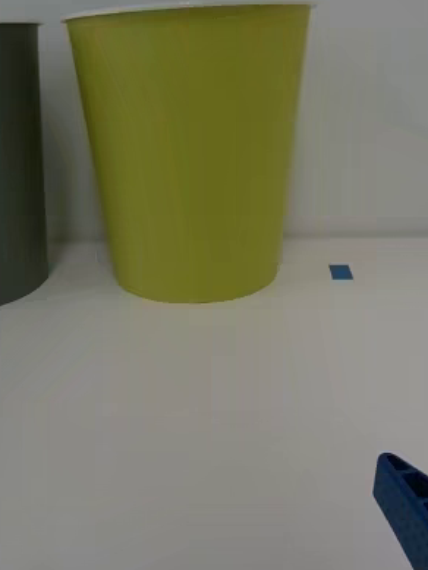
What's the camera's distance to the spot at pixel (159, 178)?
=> Roughly 0.452 meters.
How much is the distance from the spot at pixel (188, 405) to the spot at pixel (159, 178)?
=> Roughly 0.187 meters.
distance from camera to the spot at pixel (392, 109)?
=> Roughly 0.603 meters.
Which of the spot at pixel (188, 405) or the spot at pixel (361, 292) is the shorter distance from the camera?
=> The spot at pixel (188, 405).
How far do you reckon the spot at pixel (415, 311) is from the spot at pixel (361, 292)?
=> Roughly 0.052 meters.
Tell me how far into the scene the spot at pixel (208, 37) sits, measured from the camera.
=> Roughly 0.403 meters.
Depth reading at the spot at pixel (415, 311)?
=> Roughly 0.481 meters.
